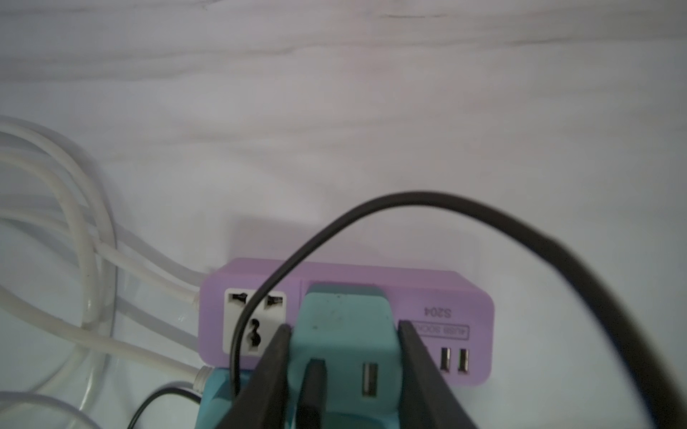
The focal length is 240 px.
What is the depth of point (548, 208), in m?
0.151
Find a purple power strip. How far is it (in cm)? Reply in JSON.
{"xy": [449, 309], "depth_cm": 12.4}
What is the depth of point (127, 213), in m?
0.157
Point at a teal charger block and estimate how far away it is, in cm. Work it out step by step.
Position in the image: (344, 329)
Edges: (290, 345), (401, 354)
Size in the image = √((401 - 290)² + (354 - 345)²) = 111 px
Actual size ≈ 3.9 cm
Depth = focal length × actual size / size in the image = 240 × 3.9 / 111 = 8.4 cm
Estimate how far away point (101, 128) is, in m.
0.157
